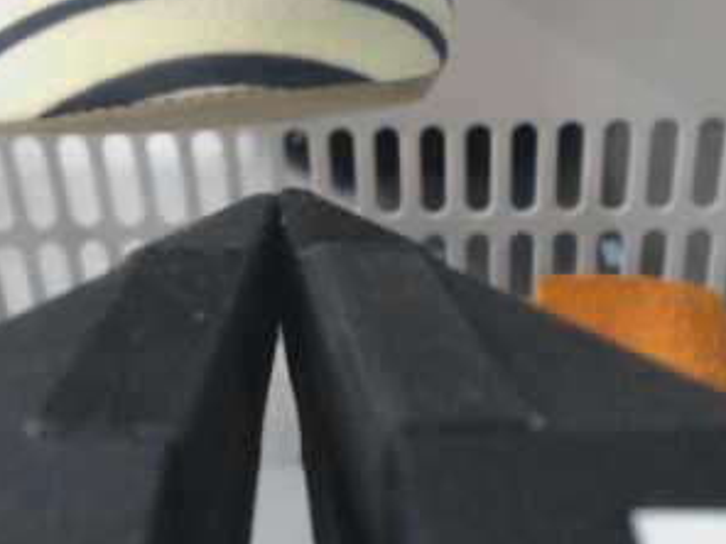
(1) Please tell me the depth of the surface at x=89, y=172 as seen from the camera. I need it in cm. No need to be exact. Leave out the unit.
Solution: 47
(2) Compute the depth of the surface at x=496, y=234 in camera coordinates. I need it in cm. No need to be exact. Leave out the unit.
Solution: 44
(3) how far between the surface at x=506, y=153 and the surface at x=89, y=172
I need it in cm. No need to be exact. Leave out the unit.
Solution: 12
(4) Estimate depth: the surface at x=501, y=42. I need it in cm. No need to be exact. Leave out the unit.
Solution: 42
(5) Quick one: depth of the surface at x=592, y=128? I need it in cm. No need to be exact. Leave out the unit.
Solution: 43
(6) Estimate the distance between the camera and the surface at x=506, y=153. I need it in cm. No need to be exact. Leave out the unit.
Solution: 43
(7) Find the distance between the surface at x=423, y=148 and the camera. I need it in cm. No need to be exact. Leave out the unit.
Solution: 46
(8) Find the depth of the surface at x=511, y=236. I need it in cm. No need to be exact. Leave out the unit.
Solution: 45
